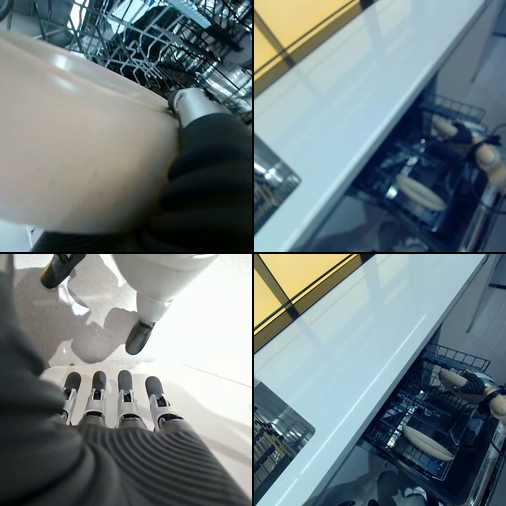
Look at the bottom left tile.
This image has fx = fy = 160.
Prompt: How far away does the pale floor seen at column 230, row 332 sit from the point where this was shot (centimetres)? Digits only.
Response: 60.5

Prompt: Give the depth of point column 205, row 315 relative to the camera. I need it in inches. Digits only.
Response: 23.3

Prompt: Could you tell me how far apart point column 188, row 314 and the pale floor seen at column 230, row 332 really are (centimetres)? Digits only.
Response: 15.7

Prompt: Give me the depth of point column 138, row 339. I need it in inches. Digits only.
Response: 21.6

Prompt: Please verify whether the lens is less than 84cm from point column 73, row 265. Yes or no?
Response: yes

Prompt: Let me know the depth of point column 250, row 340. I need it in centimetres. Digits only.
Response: 60.9

